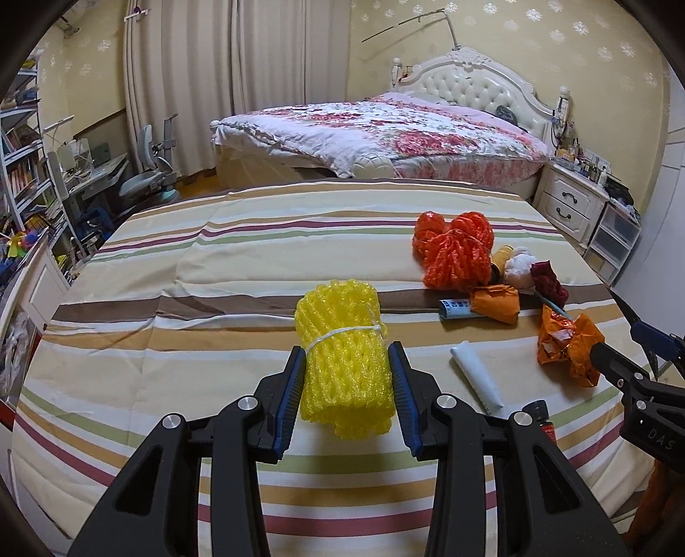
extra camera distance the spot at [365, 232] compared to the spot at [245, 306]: 8.5 centimetres
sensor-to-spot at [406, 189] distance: 38.9 centimetres
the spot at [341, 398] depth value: 9.4 centimetres
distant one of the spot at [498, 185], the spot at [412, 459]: the spot at [498, 185]
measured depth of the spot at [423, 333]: 19.8 centimetres
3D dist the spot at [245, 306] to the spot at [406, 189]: 30.6 centimetres
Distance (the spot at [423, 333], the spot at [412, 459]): 9.8 centimetres
